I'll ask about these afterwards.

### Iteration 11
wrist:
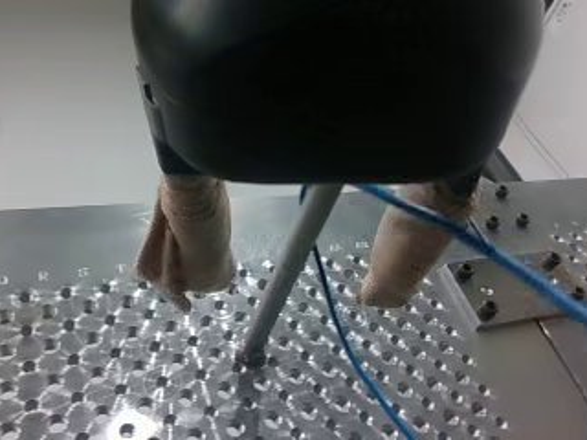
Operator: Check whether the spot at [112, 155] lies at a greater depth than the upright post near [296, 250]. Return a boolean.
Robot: True
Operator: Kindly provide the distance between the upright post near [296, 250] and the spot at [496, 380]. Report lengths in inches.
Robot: Close to 7.0 inches.
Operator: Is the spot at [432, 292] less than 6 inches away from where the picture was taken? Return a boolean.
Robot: False
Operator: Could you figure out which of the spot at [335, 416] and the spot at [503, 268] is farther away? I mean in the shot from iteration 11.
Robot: The spot at [503, 268] is further away.
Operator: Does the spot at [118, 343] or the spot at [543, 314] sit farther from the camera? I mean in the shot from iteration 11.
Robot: It would be the spot at [543, 314].

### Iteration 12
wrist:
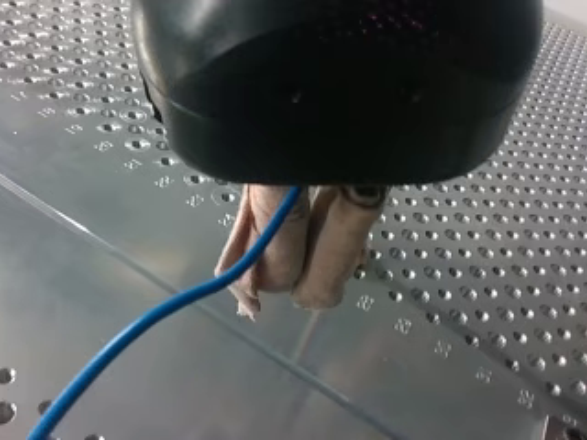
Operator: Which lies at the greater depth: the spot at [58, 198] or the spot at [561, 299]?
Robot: Farther: the spot at [561, 299]
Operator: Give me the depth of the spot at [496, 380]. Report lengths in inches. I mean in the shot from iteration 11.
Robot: Depth: 13.2 inches.
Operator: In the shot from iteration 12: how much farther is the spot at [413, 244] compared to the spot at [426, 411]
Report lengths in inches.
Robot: 3.1 inches farther.

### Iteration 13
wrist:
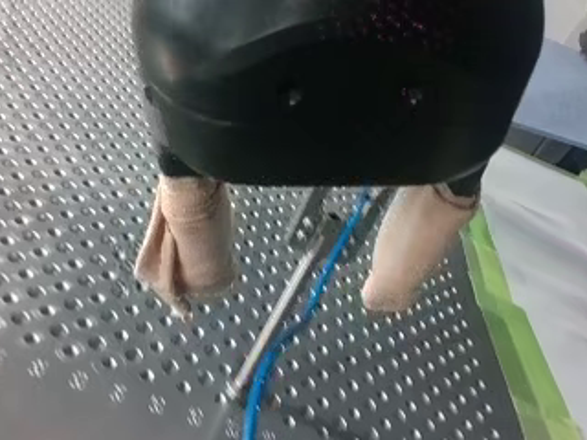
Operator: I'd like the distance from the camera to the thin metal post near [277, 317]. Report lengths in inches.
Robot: About 10.6 inches.
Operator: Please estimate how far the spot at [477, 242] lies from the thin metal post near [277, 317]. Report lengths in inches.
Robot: Just about 13.9 inches.
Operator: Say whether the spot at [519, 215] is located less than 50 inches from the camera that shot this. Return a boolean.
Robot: True
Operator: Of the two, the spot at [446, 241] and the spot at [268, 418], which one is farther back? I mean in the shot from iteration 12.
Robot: I think the spot at [446, 241].

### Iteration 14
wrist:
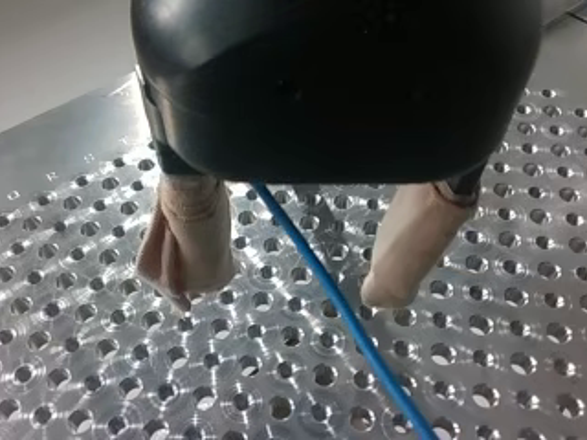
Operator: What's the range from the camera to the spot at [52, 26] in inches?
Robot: Looks like 14.2 inches.
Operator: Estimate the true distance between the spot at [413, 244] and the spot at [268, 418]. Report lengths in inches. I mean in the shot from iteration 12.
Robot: 5.5 inches

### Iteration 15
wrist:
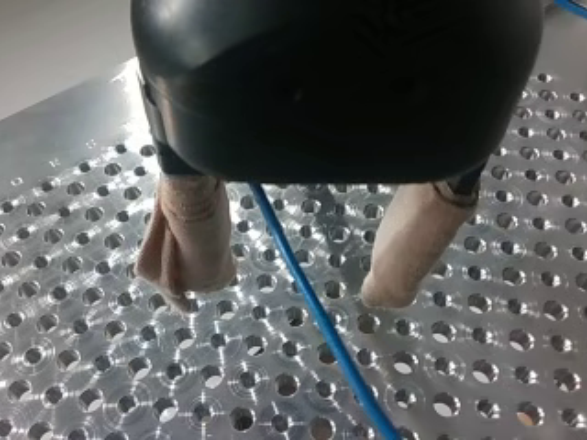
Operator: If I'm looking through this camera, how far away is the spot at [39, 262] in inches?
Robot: Somewhere near 9.5 inches.

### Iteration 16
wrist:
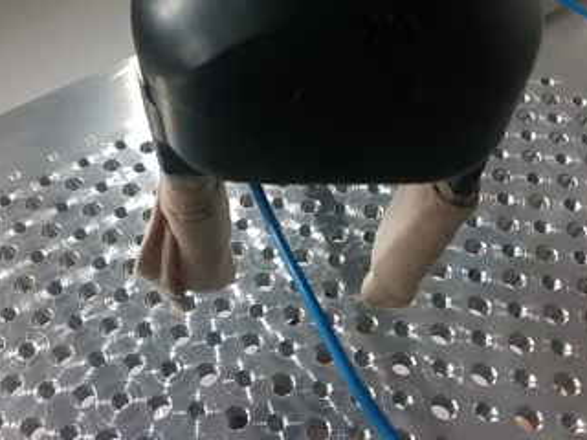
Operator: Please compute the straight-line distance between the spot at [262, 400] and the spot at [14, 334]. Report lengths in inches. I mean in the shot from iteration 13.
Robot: ~5.2 inches
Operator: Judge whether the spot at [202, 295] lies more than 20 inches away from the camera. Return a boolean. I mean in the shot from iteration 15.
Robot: False
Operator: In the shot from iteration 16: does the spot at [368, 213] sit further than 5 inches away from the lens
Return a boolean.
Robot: True
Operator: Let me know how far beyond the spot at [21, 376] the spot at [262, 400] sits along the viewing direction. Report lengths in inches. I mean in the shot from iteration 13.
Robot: That's about 1.8 inches.
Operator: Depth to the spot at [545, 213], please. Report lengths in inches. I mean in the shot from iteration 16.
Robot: About 9.8 inches.
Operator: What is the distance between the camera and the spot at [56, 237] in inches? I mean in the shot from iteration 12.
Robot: That's 9.4 inches.
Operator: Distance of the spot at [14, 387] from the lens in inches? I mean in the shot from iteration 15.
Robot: Approximately 8.1 inches.
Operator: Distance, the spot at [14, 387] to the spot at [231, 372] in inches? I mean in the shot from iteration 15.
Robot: Just about 3.3 inches.
